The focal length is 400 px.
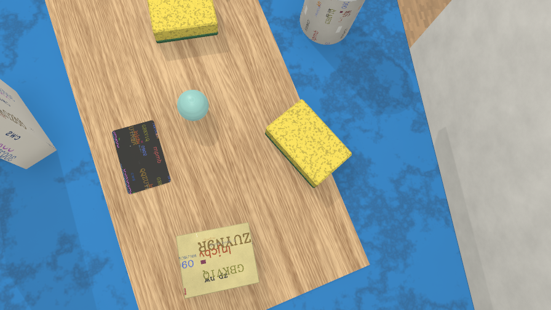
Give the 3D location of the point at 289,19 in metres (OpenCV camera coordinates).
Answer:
(0.020, -0.197, 0.584)

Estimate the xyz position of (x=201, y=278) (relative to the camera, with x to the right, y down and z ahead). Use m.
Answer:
(-0.085, 0.141, 0.457)

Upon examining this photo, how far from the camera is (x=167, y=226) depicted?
0.49m

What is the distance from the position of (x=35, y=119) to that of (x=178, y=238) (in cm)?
24.2

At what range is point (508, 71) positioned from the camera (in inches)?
26.49

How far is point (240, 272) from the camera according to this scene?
18.26 inches

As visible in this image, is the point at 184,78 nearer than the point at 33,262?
No

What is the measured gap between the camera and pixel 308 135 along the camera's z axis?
1.690 feet

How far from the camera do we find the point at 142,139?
20.25 inches

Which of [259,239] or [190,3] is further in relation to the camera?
[190,3]

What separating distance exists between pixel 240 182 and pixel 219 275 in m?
0.12

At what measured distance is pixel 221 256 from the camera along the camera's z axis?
0.47 metres

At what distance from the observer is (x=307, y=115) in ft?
1.71

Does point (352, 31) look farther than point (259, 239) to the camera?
Yes

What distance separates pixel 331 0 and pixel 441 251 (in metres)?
0.35

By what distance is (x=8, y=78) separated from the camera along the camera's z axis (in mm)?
516

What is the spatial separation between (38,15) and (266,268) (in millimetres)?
454
